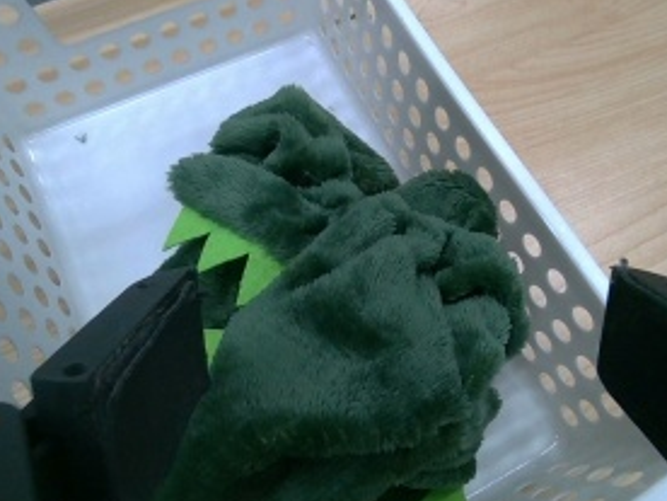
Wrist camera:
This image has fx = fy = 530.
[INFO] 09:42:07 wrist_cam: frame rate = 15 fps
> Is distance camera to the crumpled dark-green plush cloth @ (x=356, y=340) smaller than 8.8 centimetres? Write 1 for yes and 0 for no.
0
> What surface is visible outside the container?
It is a light wood-grain surface.
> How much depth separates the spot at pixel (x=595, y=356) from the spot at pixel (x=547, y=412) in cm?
4.0
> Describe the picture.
A dark green plush item with bright green zigzag trim lies in a white perforated plastic basket, with black gripper fingers at the left and right edges.
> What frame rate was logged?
The logged frame rate was 15 fps.
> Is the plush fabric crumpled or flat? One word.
Crumpled
